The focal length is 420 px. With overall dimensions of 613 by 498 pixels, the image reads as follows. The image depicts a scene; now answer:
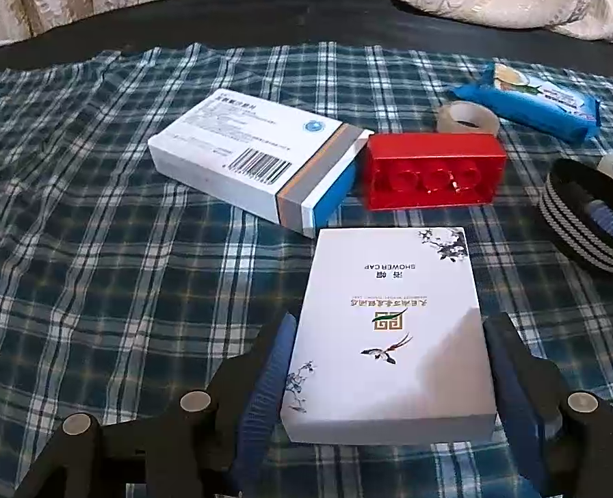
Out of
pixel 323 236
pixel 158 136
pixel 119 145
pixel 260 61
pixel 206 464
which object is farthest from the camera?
pixel 260 61

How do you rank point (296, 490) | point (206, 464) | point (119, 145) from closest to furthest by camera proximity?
1. point (206, 464)
2. point (296, 490)
3. point (119, 145)

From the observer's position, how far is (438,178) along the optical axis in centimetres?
18.5

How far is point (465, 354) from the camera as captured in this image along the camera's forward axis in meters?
0.109

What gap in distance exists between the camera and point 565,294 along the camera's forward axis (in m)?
0.162

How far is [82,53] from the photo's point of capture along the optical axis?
336mm

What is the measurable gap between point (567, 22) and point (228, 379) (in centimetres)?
51.7

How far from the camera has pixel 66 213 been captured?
0.199m

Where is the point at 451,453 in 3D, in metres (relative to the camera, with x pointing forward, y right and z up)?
(0.124, 0.045, -0.070)

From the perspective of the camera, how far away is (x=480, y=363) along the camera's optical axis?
0.348ft

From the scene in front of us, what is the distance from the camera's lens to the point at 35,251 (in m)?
0.182

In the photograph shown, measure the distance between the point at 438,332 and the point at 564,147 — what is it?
19.5 centimetres

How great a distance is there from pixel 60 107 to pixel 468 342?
1.035 feet

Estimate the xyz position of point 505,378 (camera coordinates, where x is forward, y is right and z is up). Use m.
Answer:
(0.090, 0.046, -0.032)

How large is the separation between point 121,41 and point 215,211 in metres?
0.268

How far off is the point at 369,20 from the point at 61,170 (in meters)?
0.304

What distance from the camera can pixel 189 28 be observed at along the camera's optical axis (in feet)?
1.160

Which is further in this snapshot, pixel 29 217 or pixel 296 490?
pixel 29 217

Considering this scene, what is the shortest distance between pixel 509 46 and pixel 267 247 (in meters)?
0.324

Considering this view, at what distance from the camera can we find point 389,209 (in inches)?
7.74

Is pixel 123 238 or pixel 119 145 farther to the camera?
pixel 119 145

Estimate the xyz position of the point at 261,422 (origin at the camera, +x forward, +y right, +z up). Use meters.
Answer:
(0.090, -0.011, -0.039)

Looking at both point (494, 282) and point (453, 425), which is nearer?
point (453, 425)
